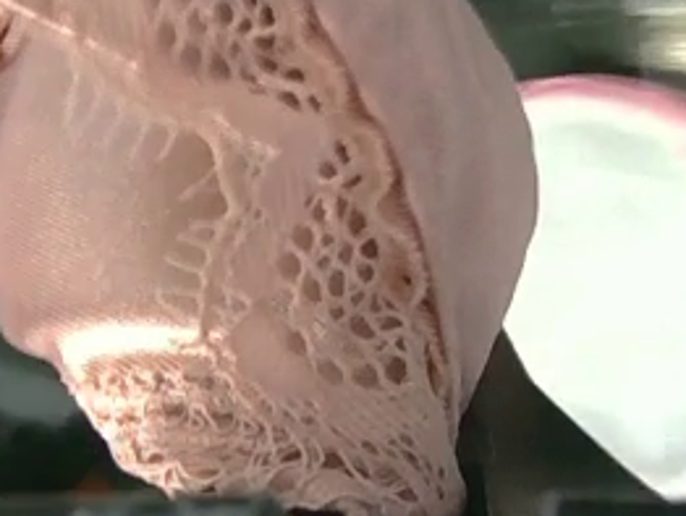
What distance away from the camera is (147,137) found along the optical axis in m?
0.089

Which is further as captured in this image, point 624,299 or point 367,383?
point 624,299

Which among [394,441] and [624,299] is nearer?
[394,441]

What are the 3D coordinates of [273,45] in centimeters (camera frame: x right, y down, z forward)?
(-0.6, -1.8, 8.8)

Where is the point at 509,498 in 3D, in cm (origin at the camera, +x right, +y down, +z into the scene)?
(1.3, 1.8, 7.8)

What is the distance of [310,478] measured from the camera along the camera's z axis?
0.084 metres

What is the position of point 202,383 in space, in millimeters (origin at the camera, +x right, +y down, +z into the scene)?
(-12, 10, 88)

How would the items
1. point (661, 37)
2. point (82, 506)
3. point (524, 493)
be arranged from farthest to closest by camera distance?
point (661, 37) → point (524, 493) → point (82, 506)

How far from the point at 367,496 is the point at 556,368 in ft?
1.059

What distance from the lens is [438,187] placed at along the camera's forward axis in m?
0.093

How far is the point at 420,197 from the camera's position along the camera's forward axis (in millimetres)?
90

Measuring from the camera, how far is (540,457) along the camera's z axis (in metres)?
0.087

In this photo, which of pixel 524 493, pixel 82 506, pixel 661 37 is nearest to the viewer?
pixel 82 506

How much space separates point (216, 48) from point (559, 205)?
30.1cm

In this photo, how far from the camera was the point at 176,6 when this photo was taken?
8.7 cm

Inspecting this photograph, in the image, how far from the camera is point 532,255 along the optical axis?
390mm

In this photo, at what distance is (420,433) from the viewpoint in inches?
3.62

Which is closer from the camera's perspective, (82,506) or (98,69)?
(82,506)

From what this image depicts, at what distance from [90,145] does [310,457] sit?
0.033 m

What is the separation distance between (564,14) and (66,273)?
0.974ft

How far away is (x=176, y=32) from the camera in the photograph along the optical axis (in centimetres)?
8.7
